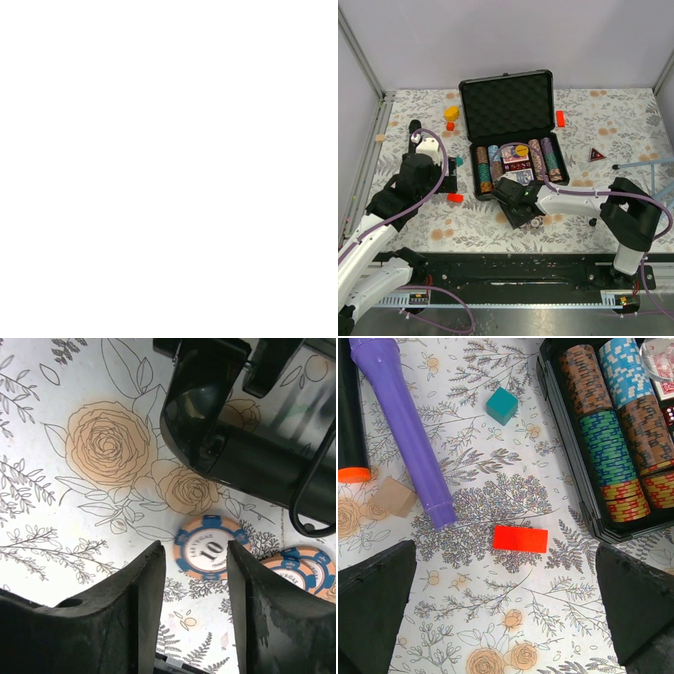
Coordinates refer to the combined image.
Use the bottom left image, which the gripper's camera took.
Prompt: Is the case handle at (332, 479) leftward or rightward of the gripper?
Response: right

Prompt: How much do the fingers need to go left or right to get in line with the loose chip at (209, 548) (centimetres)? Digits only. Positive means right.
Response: +0.7

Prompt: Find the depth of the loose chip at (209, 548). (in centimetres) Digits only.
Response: 15.6

